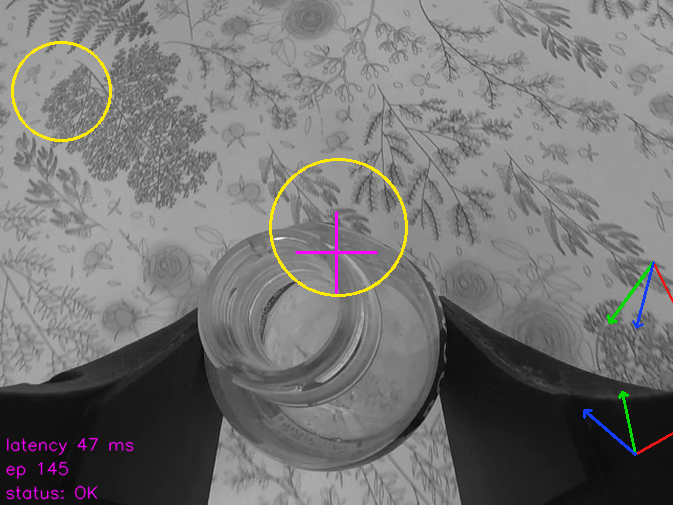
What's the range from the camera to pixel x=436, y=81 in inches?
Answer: 10.5
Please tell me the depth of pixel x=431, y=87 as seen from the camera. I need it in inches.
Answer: 10.4
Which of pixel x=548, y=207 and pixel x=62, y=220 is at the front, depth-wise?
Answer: pixel x=548, y=207
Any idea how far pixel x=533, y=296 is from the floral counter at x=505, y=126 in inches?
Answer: 4.1
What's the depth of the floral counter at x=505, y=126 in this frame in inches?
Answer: 9.8
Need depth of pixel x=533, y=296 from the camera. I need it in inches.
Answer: 8.4
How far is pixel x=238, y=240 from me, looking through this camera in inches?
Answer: 9.7
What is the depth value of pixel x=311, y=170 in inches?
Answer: 10.1
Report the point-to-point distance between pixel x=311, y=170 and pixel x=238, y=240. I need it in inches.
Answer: 2.4
